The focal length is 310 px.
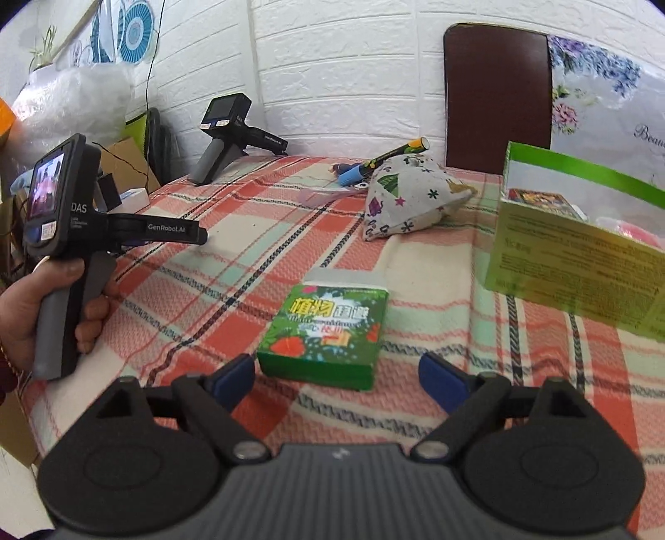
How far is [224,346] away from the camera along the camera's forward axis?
7.05 inches

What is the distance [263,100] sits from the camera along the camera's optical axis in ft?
1.739

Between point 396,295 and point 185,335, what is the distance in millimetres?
145

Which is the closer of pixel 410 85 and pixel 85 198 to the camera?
pixel 85 198

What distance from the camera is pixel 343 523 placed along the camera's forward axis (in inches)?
1.47

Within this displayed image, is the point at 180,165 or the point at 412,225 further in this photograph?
the point at 180,165

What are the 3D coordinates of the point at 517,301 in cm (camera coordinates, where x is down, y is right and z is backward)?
(1.1, 11.9, -18.4)

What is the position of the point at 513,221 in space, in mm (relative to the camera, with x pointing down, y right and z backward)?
(-38, 102, -160)

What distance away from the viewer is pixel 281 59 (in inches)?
18.20

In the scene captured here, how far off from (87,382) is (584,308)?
0.345 meters

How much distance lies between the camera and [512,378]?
5.43 inches

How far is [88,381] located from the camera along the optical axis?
6.01 inches

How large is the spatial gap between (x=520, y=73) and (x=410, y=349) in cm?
43.7

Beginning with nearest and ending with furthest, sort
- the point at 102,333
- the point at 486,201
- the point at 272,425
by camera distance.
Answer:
the point at 272,425
the point at 102,333
the point at 486,201

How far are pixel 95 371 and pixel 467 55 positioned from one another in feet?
1.871

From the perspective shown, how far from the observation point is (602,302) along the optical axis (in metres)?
0.149

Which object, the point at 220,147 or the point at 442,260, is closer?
the point at 442,260

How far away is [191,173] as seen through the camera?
452 millimetres

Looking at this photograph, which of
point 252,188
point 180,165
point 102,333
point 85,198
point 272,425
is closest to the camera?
point 272,425

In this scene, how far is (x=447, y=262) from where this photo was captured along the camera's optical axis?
0.224 m

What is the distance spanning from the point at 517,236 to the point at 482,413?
134 millimetres

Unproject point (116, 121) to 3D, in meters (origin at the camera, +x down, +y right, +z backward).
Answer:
(-0.403, -0.552, -0.521)

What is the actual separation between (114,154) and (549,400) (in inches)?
30.12
